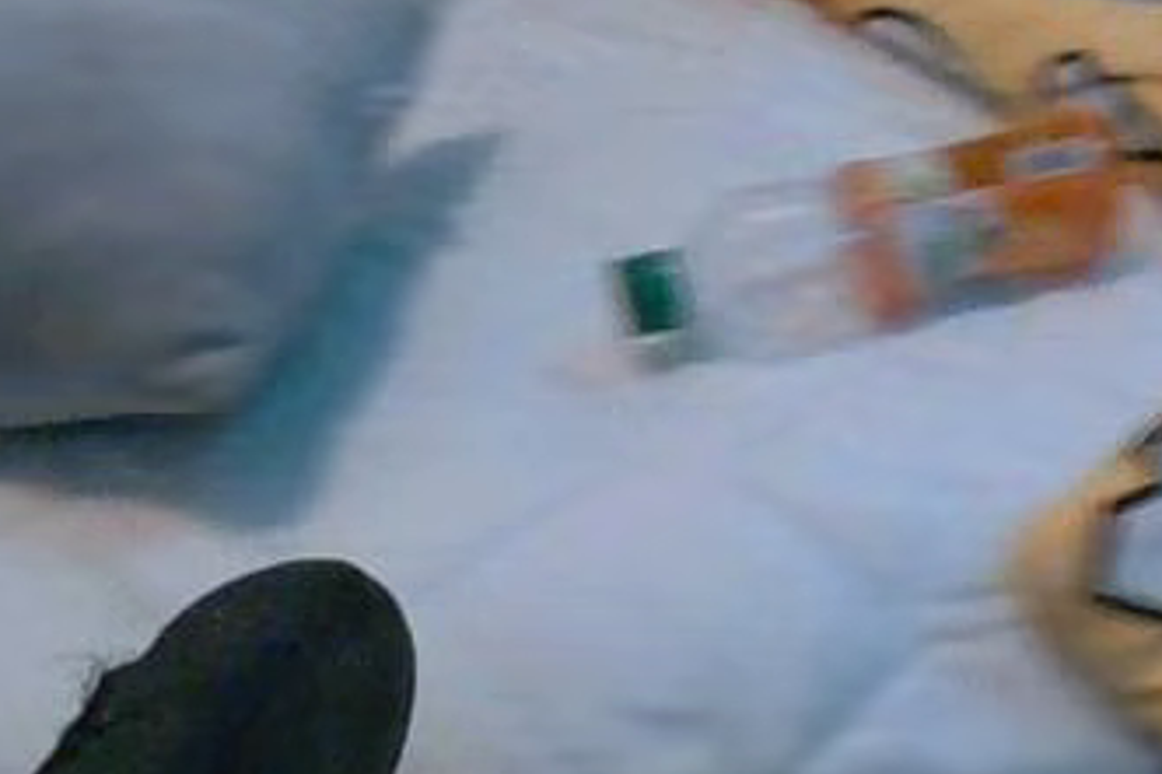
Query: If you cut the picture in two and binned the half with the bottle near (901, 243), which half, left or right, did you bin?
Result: right
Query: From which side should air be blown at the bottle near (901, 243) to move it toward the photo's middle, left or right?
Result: right
